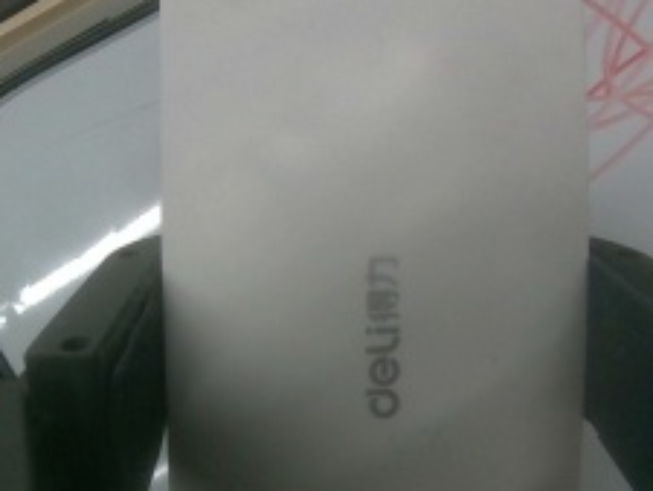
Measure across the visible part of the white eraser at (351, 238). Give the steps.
Physical span ≈ 6.2 cm
Edges: (163, 238), (587, 238)
Span in pixels = 587 − 163 = 424 px
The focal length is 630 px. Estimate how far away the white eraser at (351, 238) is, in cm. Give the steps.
Depth = focal length × physical span / span in pixels = 630 × 6.2 / 424 = 9.2 cm
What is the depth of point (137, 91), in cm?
14.3
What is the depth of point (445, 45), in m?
0.091
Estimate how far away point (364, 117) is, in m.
0.089
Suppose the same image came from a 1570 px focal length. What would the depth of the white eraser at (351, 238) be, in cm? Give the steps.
Depth = focal length × physical span / span in pixels = 1570 × 6.2 / 424 = 23.0 cm
